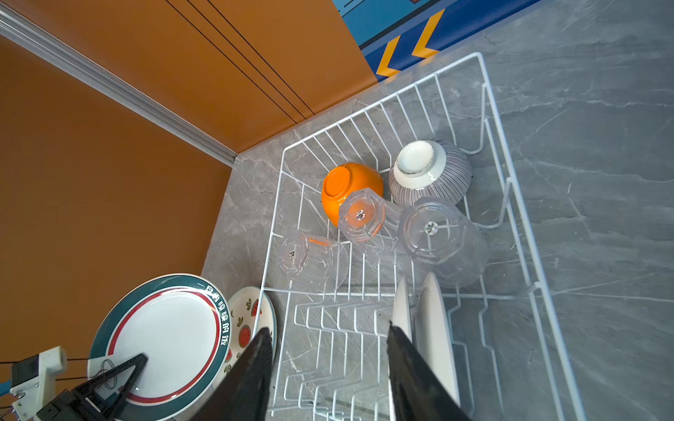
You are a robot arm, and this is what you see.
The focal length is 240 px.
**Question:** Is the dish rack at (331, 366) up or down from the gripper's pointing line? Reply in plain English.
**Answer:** In the gripper's own frame, the vertical direction toward the dish rack at (331, 366) is down.

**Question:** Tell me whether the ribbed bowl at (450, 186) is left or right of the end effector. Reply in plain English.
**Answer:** The ribbed bowl at (450, 186) lies to the gripper's right.

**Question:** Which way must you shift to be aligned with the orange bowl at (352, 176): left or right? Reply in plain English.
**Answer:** To reach the orange bowl at (352, 176), the hand has to go right.

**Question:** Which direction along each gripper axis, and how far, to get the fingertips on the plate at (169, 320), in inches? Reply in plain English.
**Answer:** The TCP reaches the plate at (169, 320) after a tool-frame translation of 10.7 in to the left, 10.5 in down and 8.7 in forward.

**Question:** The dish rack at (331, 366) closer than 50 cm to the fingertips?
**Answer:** Yes

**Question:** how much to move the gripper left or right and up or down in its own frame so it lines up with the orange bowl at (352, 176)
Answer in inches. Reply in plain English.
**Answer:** To center the orange bowl at (352, 176) on the tool axis, the gripper moves 1.6 in to the right and 1.8 in down.

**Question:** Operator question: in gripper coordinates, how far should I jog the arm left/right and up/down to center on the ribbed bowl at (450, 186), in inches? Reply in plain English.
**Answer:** The alignment correction needed for the ribbed bowl at (450, 186) in the tool frame is 6.2 in to the right and 1.1 in down.

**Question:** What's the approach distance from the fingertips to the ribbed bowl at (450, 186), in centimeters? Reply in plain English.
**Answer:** Along the gripper's pointing direction, the ribbed bowl at (450, 186) lies ahead of the fingertips by 21.3 cm.

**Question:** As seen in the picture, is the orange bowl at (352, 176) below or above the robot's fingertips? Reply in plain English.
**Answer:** The orange bowl at (352, 176) appears above the robot's fingertips in the picture.

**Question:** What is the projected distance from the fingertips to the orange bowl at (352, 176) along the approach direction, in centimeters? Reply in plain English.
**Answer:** The gripper's remaining advance to be level with the orange bowl at (352, 176) is 29.3 cm.

